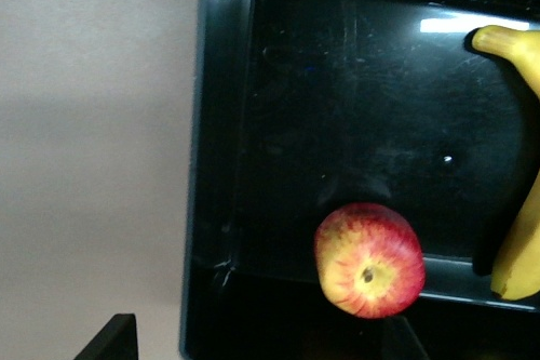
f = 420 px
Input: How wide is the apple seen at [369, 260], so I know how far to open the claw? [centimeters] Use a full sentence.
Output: A gripper closing on the apple seen at [369, 260] needs an opening of about 6.6 centimeters.
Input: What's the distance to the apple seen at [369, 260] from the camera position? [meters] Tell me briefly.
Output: The depth of the apple seen at [369, 260] is 0.256 meters.
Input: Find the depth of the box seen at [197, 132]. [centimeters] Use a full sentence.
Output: The camera is separated from the box seen at [197, 132] by 20.3 centimeters.
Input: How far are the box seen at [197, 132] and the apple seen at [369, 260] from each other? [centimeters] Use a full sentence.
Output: The box seen at [197, 132] and the apple seen at [369, 260] sit about 13.0 centimeters from each other.
